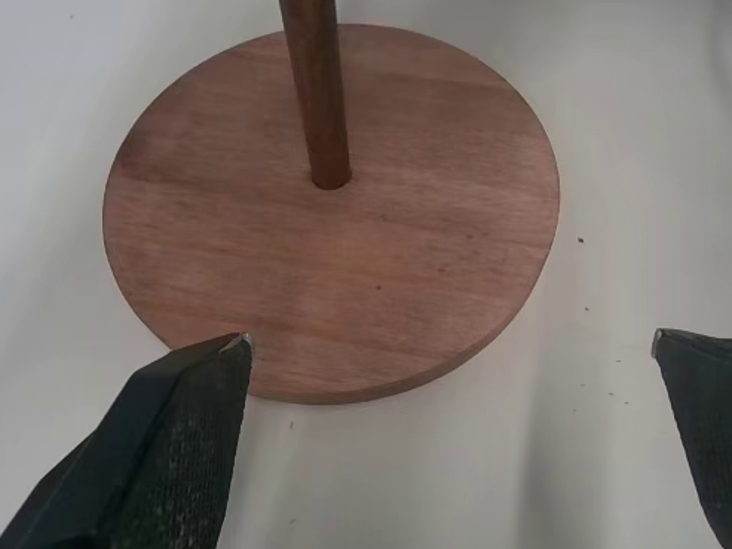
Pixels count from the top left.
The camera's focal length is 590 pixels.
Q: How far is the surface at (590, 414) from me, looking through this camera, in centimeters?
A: 15 cm
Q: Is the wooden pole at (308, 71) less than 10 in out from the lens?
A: yes
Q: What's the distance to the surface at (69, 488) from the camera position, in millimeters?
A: 62 mm
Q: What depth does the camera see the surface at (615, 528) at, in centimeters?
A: 14 cm
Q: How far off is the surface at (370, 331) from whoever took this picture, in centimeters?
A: 16 cm
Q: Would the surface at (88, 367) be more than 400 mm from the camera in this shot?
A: no
